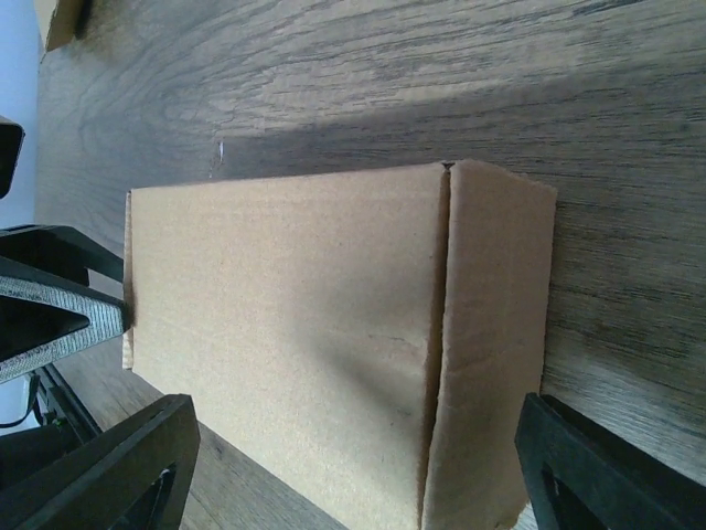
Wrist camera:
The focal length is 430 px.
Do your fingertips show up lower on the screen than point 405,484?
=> no
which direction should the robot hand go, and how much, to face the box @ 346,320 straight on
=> left: 0.3 centimetres, up: 1.5 centimetres
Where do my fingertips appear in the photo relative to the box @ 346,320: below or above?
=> below
